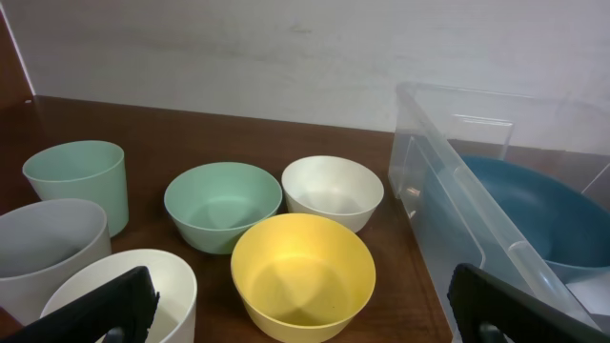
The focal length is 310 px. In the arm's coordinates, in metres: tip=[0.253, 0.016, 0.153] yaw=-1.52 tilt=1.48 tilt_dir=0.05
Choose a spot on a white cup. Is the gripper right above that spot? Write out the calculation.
White cup: at (53, 232)
Where the gripper would land: below the image
Gap right in the image ≈ -0.187 m
Gap up in the image ≈ 0.114 m
Image right, in the arm's axes = (cos(yaw), sin(yaw)) = (cos(-1.52), sin(-1.52)) = (0.051, -0.999)
Image up, in the arm's axes = (-sin(yaw), cos(yaw)) = (0.999, 0.051)
Move = gap right × image right + gap up × image up = -0.187 × (0.051, -0.999) + 0.114 × (0.999, 0.051) = (0.104, 0.193) m
Target = tip + move = (0.253, 0.016) + (0.104, 0.193) = (0.357, 0.209) m
Length of the move = √(0.104² + 0.193²) = 0.219 m
Lined up (within 0.02 m)? 0.219 ≥ 0.02, so no
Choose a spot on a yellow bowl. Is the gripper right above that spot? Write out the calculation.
Yellow bowl: at (301, 260)
Where the gripper would land: below the image
Gap right in the image ≈ 0.011 m
Gap up in the image ≈ 0.154 m
Image right, in the arm's axes = (cos(yaw), sin(yaw)) = (cos(-1.52), sin(-1.52)) = (0.051, -0.999)
Image up, in the arm's axes = (-sin(yaw), cos(yaw)) = (0.999, 0.051)
Move = gap right × image right + gap up × image up = 0.011 × (0.051, -0.999) + 0.154 × (0.999, 0.051) = (0.154, -0.003) m
Target = tip + move = (0.253, 0.016) + (0.154, -0.003) = (0.407, 0.013) m
Length of the move = √(0.154² + (-0.003)²) = 0.154 m
Lined up (within 0.02 m)? 0.154 ≥ 0.02, so no
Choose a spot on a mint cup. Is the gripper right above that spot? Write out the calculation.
Mint cup: at (74, 171)
Where the gripper would land: below the image
Gap right in the image ≈ -0.227 m
Gap up in the image ≈ 0.202 m
Image right, in the arm's axes = (cos(yaw), sin(yaw)) = (cos(-1.52), sin(-1.52)) = (0.051, -0.999)
Image up, in the arm's axes = (-sin(yaw), cos(yaw)) = (0.999, 0.051)
Move = gap right × image right + gap up × image up = -0.227 × (0.051, -0.999) + 0.202 × (0.999, 0.051) = (0.190, 0.237) m
Target = tip + move = (0.253, 0.016) + (0.190, 0.237) = (0.443, 0.253) m
Length of the move = √(0.190² + 0.237²) = 0.304 m
Lined up (within 0.02 m)? 0.304 ≥ 0.02, so no
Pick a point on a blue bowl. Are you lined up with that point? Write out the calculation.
Blue bowl: at (562, 222)
Where the gripper would land: below the image
Gap right in the image ≈ 0.315 m
Gap up in the image ≈ 0.216 m
Image right, in the arm's axes = (cos(yaw), sin(yaw)) = (cos(-1.52), sin(-1.52)) = (0.051, -0.999)
Image up, in the arm's axes = (-sin(yaw), cos(yaw)) = (0.999, 0.051)
Move = gap right × image right + gap up × image up = 0.315 × (0.051, -0.999) + 0.216 × (0.999, 0.051) = (0.232, -0.304) m
Target = tip + move = (0.253, 0.016) + (0.232, -0.304) = (0.485, -0.288) m
Length of the move = √(0.232² + (-0.304)²) = 0.382 m
Lined up (within 0.02 m)? 0.382 ≥ 0.02, so no
